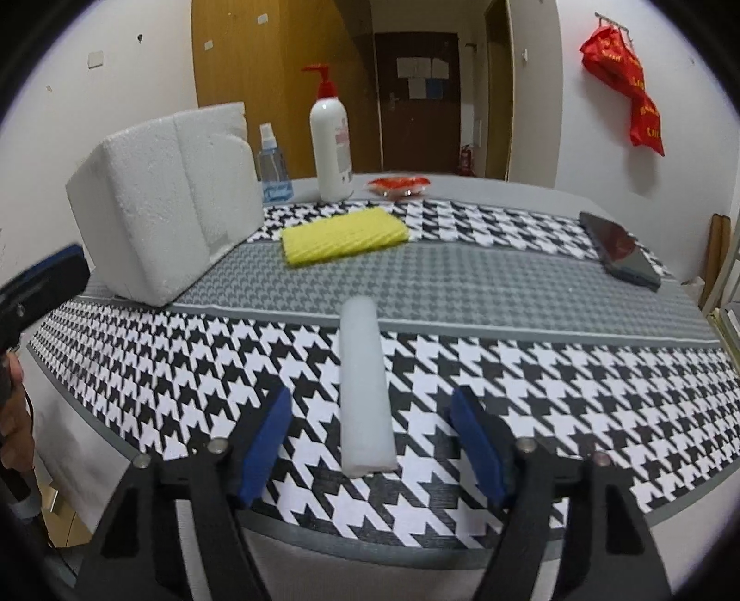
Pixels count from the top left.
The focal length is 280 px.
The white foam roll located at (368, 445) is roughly 0.02 metres across.
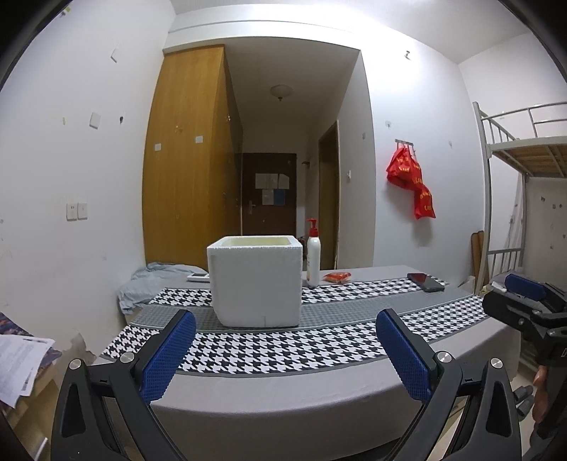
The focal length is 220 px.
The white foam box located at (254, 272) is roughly 0.17 metres across.
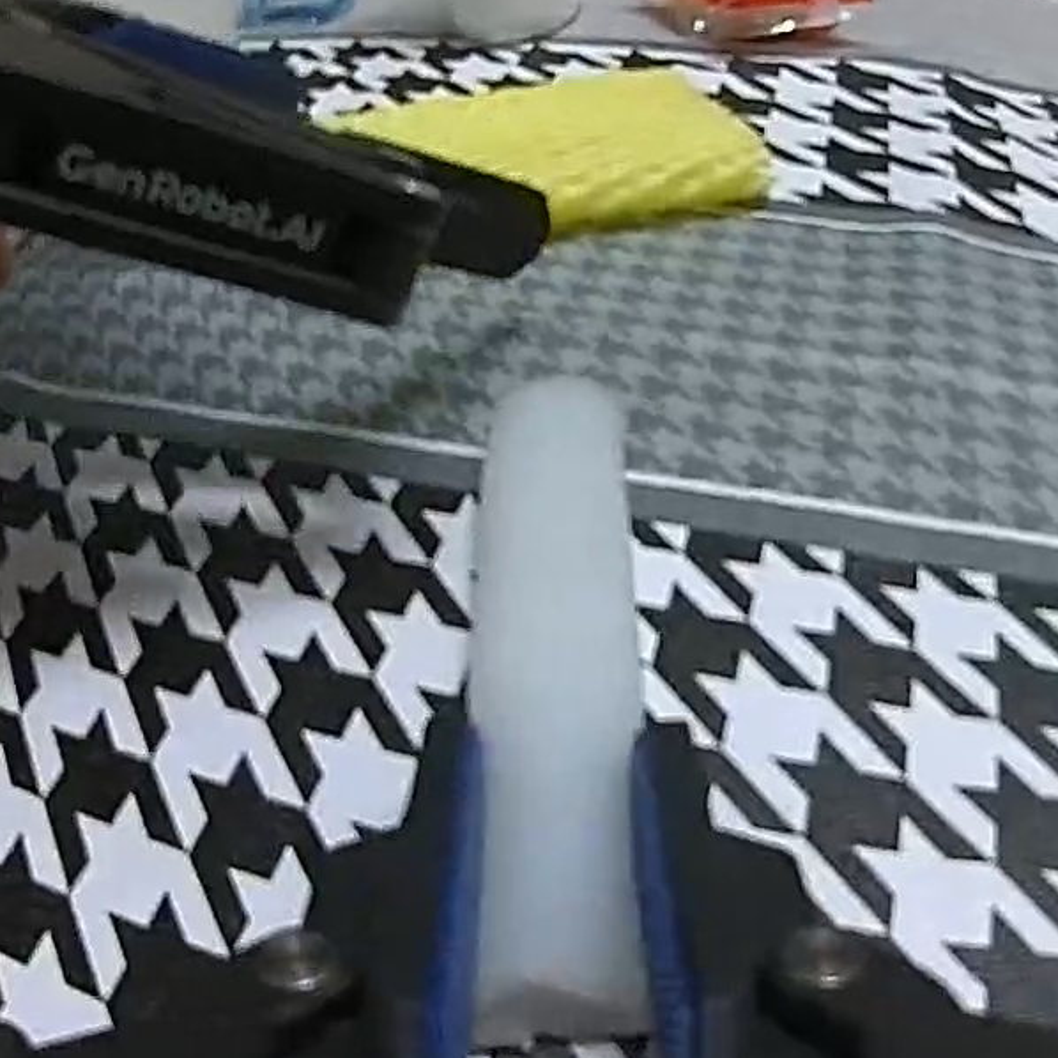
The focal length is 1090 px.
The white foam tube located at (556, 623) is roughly 0.02 metres across.
